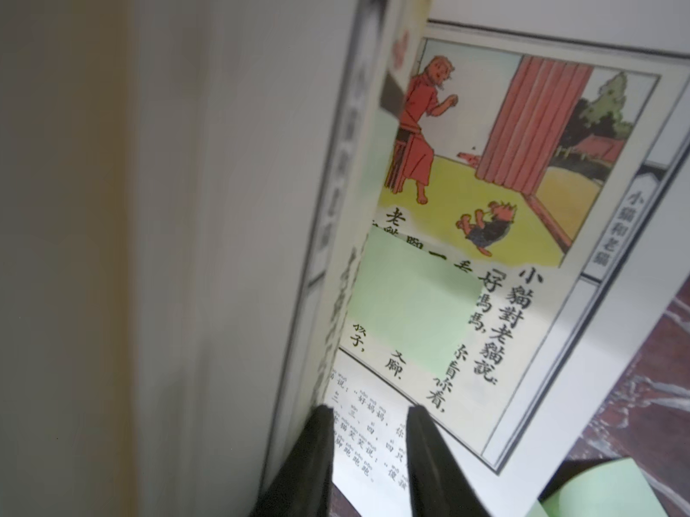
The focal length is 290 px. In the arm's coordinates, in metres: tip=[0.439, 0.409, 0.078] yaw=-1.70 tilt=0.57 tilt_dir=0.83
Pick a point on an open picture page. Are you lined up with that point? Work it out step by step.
Open picture page: pixel (522, 188)
Where the gripper would land: (424, 344)
Gap right in the image ≈ 0.038 m
Gap up in the image ≈ 0.072 m
Image right, in the arm's axes = (cos(yaw), sin(yaw)) = (cos(-1.70), sin(-1.70)) = (-0.129, -0.992)
Image up, in the arm's axes = (-sin(yaw), cos(yaw)) = (0.992, -0.129)
Move = gap right × image right + gap up × image up = 0.038 × (-0.129, -0.992) + 0.072 × (0.992, -0.129) = (0.067, -0.047) m
New position = tip + move = (0.439, 0.409) + (0.067, -0.047) = (0.506, 0.362) m
Length of the move = √(0.067² + (-0.047)²) = 0.082 m
Lined up (within 0.02 m)? 0.082 ≥ 0.02, so no
